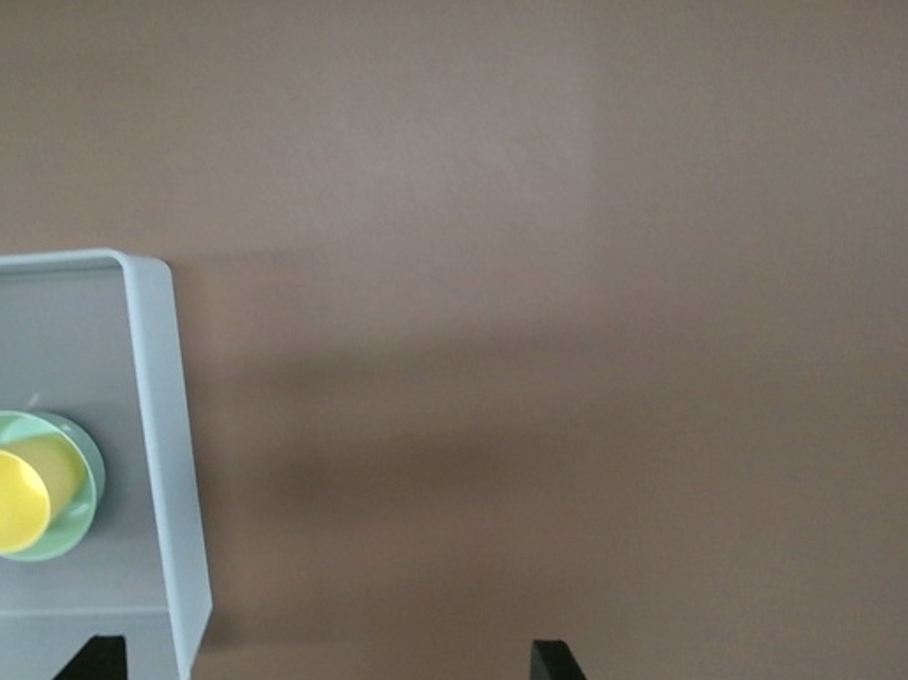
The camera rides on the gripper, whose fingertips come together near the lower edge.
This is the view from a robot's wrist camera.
Determine the left-right offset of the yellow cup from the fingertips.
Answer:
25.0 cm left
Along the gripper's pointing direction, how far is the fingertip plane from the yellow cup?
Answer:
about 30.8 cm
